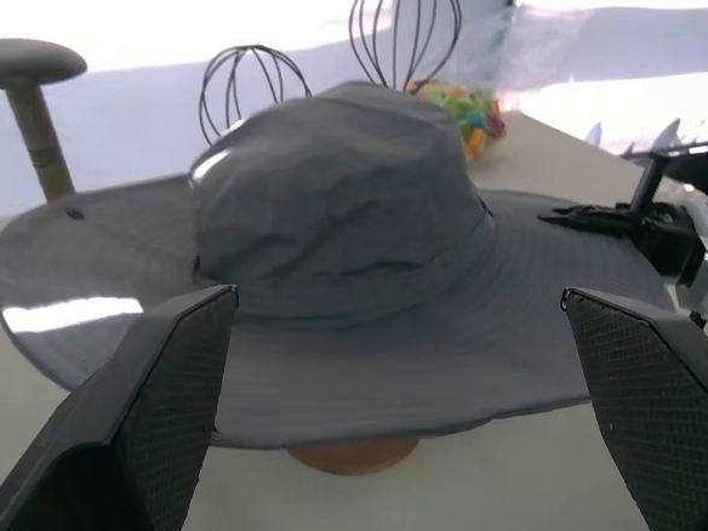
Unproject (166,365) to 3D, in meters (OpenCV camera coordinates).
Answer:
(-0.027, 0.015, 0.069)

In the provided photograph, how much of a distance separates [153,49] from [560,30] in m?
0.697

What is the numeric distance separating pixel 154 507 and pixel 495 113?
708 mm

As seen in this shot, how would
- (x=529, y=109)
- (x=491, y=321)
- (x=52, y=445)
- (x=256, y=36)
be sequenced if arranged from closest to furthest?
(x=52, y=445)
(x=491, y=321)
(x=256, y=36)
(x=529, y=109)

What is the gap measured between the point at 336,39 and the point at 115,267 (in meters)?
0.620

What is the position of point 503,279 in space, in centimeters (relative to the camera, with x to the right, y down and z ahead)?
(7.7, 0.7, 24.4)

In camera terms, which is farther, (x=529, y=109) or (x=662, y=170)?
(x=529, y=109)

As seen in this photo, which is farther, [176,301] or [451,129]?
[451,129]

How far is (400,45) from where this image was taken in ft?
2.513

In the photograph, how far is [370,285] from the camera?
0.705ft

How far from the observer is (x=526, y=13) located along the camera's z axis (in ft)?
2.678

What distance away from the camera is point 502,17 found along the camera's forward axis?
0.807 m

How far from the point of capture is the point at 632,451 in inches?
3.15

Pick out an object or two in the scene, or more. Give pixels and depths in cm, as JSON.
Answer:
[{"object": "cap", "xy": [333, 217], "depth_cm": 20.6}]

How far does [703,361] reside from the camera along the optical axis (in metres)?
0.068

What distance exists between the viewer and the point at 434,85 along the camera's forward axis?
2.365ft

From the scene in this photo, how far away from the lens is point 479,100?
0.694 metres

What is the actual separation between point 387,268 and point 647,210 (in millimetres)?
208
